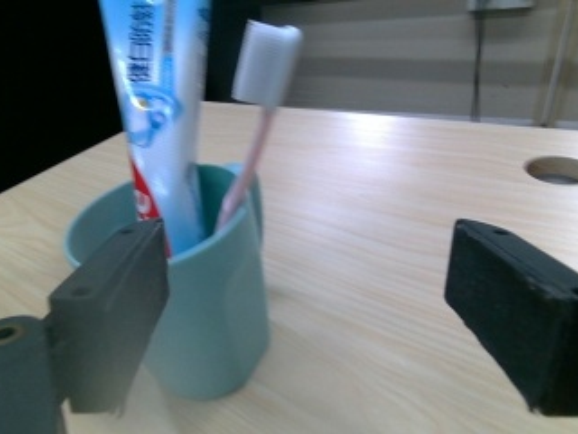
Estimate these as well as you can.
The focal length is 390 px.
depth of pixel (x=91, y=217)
Looks like 190 mm.

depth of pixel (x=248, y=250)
Looks like 175 mm.

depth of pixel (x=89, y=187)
Looks like 445 mm.

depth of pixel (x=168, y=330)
Looks like 167 mm.

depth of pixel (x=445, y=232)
Looks like 292 mm.

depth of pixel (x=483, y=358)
Looks like 205 mm.

